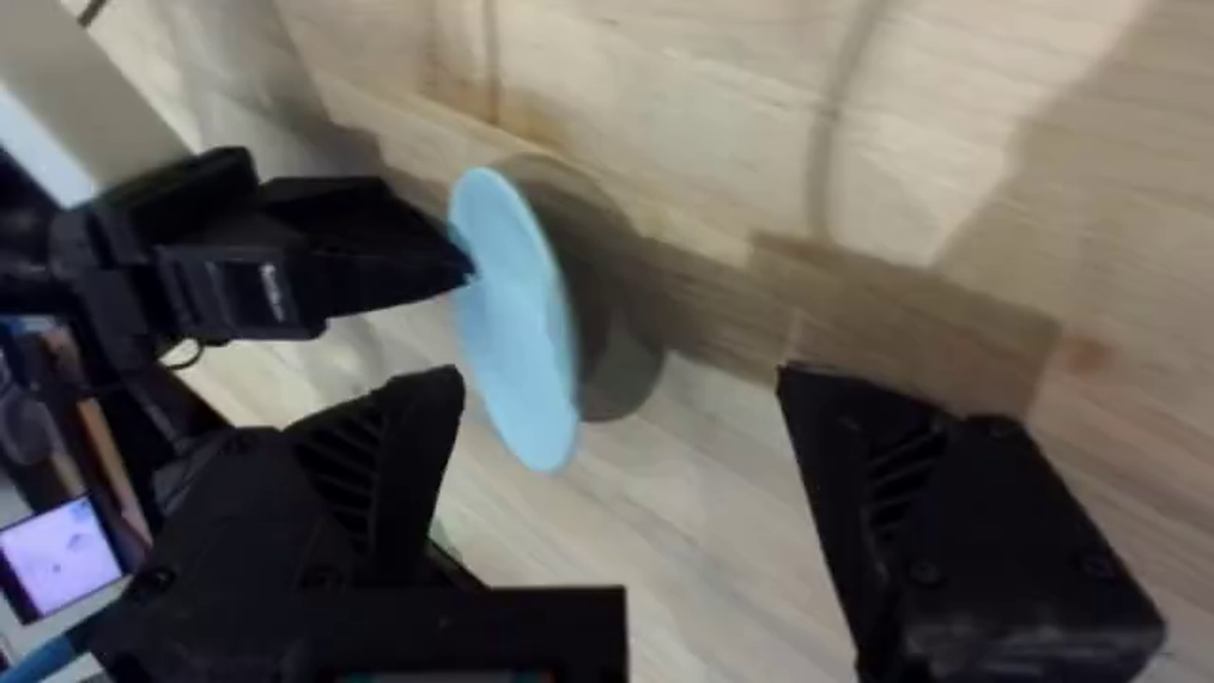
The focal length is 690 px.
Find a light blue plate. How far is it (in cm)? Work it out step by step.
Position in the image: (513, 306)
Opposite edges: (477, 170), (552, 468)
Apparent size = sqrt((552 - 477)^2 + (468 - 170)^2) = 307 px
Physical size: about 11.5 cm
Depth = focal length * physical size / apparent size = 690 * 11.5 / 307 = 25.8 cm
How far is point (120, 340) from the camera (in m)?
0.26
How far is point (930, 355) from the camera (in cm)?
19.2
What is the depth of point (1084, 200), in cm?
15.5
